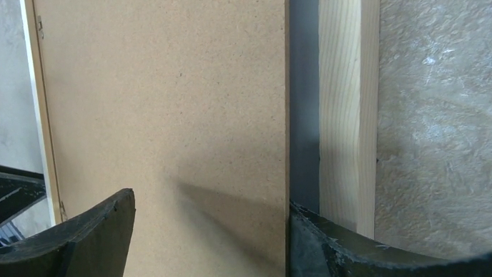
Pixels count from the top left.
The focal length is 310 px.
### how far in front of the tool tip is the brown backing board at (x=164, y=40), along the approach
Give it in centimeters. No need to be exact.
7

